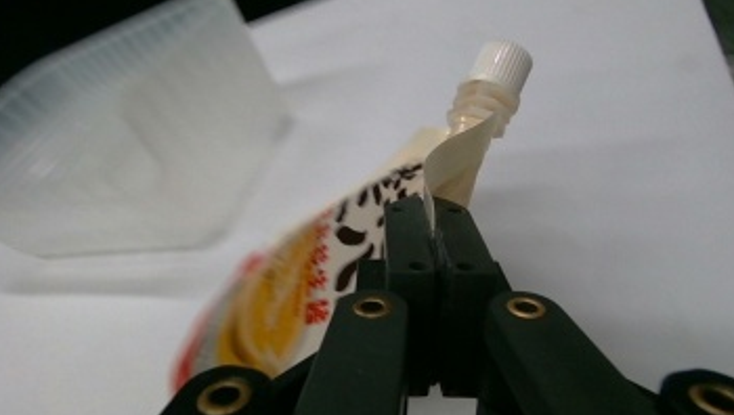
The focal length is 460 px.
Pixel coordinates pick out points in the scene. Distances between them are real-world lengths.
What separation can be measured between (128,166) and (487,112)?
198mm

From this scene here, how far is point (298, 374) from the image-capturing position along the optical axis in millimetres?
67

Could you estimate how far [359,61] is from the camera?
345 mm

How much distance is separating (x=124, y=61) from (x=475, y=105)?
1.027 ft

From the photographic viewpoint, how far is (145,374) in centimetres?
21.6

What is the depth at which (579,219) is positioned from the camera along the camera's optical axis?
0.552ft

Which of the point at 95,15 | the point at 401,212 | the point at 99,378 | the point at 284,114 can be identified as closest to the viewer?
the point at 401,212

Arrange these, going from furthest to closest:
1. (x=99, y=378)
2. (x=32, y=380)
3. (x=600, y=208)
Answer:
(x=32, y=380) > (x=99, y=378) > (x=600, y=208)

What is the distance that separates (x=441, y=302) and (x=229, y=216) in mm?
212

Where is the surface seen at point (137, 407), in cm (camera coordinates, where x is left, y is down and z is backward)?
(10.2, 8.9, -20.3)

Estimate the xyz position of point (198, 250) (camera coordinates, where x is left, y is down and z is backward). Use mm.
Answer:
(97, 25, -267)

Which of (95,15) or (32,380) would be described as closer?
(32,380)

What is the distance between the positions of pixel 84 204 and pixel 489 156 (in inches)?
8.52

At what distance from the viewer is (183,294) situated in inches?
9.65

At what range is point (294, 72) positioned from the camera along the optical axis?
0.387 m

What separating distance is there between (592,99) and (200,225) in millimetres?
210

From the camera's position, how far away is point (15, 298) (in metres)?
0.329

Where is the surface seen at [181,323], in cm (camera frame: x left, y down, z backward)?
(9.3, 5.8, -23.0)

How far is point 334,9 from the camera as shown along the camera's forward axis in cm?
45.2

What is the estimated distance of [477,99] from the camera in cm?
13.1

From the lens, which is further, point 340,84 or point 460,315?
point 340,84

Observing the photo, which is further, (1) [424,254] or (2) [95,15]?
(2) [95,15]

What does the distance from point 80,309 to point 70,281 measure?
1.59 inches
